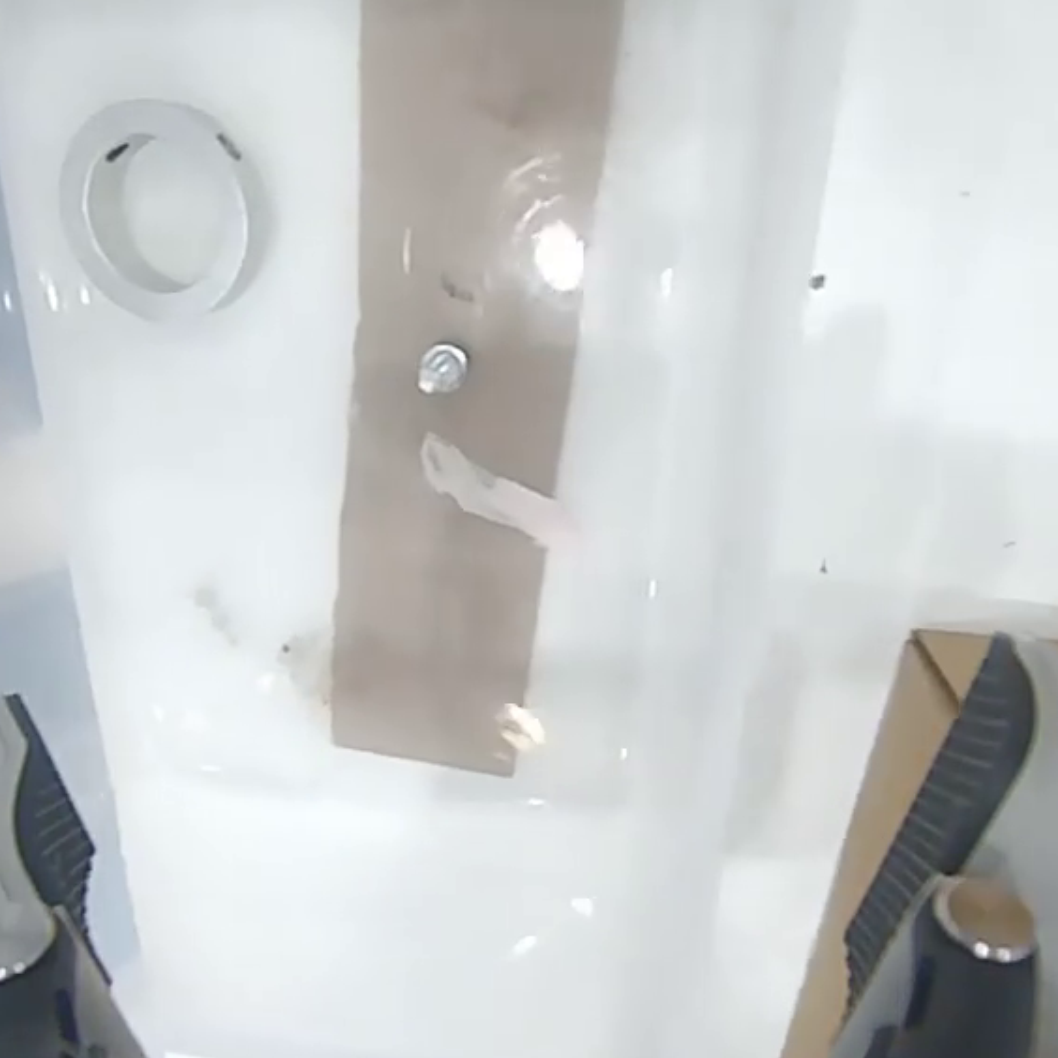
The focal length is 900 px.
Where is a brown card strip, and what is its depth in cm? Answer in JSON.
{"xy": [486, 79], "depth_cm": 20.3}
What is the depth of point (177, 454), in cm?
25.8
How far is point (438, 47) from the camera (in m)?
0.201
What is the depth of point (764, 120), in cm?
20.0
